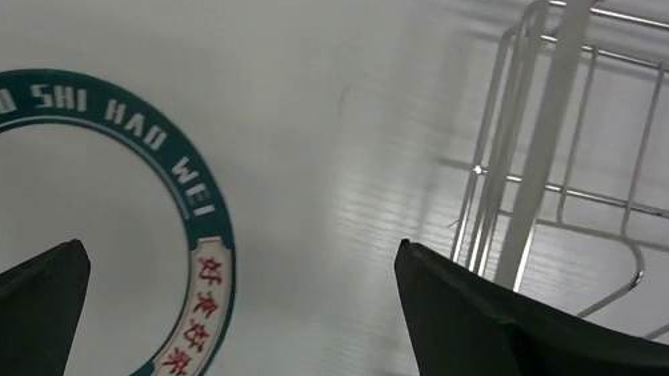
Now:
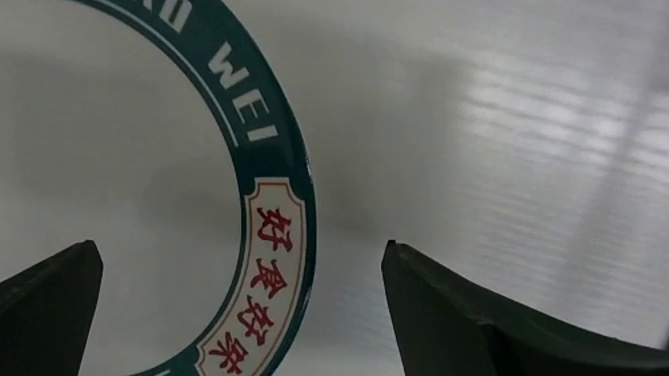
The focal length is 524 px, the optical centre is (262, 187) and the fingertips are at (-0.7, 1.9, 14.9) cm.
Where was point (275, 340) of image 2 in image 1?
[209, 347]
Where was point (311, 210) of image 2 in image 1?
[233, 256]
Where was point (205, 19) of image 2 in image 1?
[174, 143]
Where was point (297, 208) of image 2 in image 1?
[225, 256]
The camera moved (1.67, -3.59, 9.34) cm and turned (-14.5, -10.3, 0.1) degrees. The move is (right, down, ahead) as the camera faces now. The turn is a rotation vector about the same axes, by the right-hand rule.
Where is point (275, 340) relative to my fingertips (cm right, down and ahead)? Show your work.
In image 1: (209, 347)
Lens distortion: small
With the camera's turn undone = (209, 347) rotated by (14.5, 10.3, -0.1) degrees = (304, 209)
Parallax in y = 209 - 340 = -131 px
Pixels from centre = 209 - 187 = 22 px
Depth = (focal length * move down - pixels from centre * move ahead) / parallax = (524 * (-3.59) - 22 * 9.34) / (-131) = (-1881.16 - 205.48) / (-131) = -2086.64 / (-131) = 15.9 cm
Right of the camera = (x - centre x) * depth / focal length = (275 - 262) * 15.9 / 524 = 0.4 cm
Down from the camera = (y - centre y) * depth / focal length = (340 - 187) * 15.9 / 524 = 4.6 cm
Offset = (right, down, depth) - fingertips = (0.4, 4.6, 15.9) - (-0.7, 1.9, 14.9) = (1.1, 2.7, 1.0) cm
If I closed now, would that point be between the fingertips? no
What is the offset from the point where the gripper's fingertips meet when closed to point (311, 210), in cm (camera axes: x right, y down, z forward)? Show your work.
In image 1: (233, 256)
Lens distortion: small
With the camera's turn undone = (233, 256) rotated by (14.5, 10.3, -0.1) degrees = (328, 122)
Parallax in y = 122 - 210 = -88 px
Pixels from centre = 122 - 187 = -65 px
Depth = (focal length * move down - pixels from centre * move ahead) / parallax = (524 * (-3.59) - (-65) * 9.34) / (-88) = (-1881.16 - (-607.1)) / (-88) = -1274.06 / (-88) = 14.5 cm
Right of the camera = (x - centre x) * depth / focal length = (311 - 262) * 14.5 / 524 = 1.4 cm
Down from the camera = (y - centre y) * depth / focal length = (210 - 187) * 14.5 / 524 = 0.6 cm
Offset = (right, down, depth) - fingertips = (1.4, 0.6, 14.5) - (-0.7, 1.9, 14.9) = (2.1, -1.3, -0.4) cm
If I closed now, would that point be between the fingertips? maybe
